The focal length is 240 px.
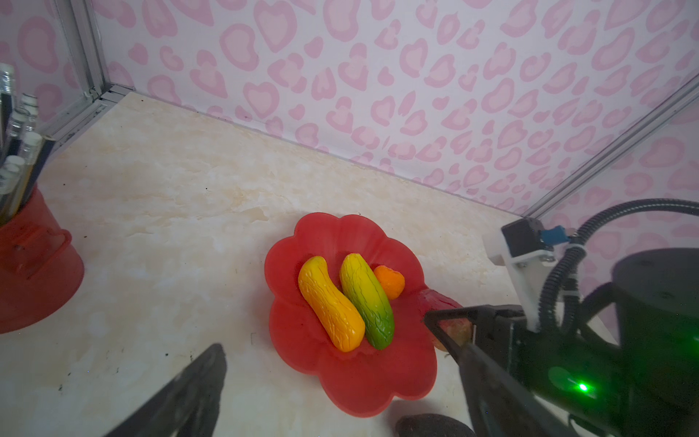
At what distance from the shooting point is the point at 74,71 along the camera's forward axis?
43.1 cm

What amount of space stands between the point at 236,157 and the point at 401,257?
34.6 cm

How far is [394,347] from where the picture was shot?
12.94 inches

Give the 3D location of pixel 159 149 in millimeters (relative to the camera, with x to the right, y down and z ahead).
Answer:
(-299, -106, 403)

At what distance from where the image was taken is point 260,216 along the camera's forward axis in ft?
1.31

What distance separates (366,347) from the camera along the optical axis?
0.33 meters

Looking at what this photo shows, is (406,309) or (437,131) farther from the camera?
(437,131)

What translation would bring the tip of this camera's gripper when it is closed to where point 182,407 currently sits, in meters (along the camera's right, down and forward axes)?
(-0.044, 0.000, -0.024)

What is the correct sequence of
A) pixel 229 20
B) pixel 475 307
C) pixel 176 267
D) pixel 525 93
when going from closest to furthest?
pixel 475 307
pixel 176 267
pixel 229 20
pixel 525 93

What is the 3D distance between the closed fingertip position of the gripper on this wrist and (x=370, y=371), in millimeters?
240

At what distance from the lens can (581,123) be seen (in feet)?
2.03

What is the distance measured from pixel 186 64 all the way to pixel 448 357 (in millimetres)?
666

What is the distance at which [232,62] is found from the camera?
474 mm

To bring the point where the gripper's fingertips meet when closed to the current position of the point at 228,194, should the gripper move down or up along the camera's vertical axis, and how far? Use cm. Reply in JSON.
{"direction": "up", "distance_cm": 8.8}

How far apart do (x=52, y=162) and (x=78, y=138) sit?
53 millimetres

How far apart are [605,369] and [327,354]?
0.24 meters

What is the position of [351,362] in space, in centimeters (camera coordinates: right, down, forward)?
(1.3, 16.8, 30.6)

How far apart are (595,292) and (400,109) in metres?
0.48

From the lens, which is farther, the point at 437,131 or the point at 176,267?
the point at 437,131

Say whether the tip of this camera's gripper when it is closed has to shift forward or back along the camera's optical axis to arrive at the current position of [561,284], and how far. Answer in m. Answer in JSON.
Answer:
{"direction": "forward", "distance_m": 0.091}

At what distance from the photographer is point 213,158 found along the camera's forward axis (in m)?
0.44

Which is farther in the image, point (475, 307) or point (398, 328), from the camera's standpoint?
point (398, 328)

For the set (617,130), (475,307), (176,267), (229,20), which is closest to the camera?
(475,307)

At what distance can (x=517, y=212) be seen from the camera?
84.5 cm

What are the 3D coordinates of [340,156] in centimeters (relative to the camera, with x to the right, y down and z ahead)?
(-0.1, -15.0, 63.5)

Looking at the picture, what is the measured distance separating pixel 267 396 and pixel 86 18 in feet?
2.00

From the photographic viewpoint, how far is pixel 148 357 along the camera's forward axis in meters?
0.24
